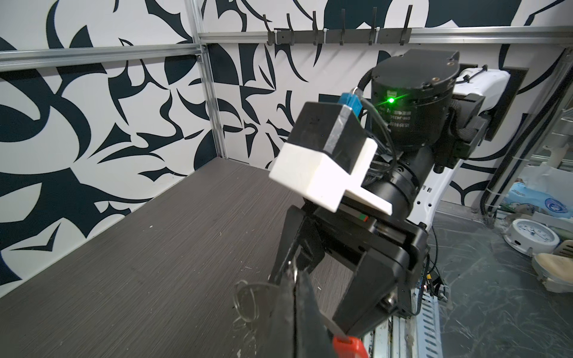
depth to the white clock seen at (531, 235) (m): 0.493
farther from lens, the surface at (214, 238) or the surface at (174, 26): surface at (174, 26)
line length the white clock seen at (531, 235) to the surface at (278, 45) (m): 0.847
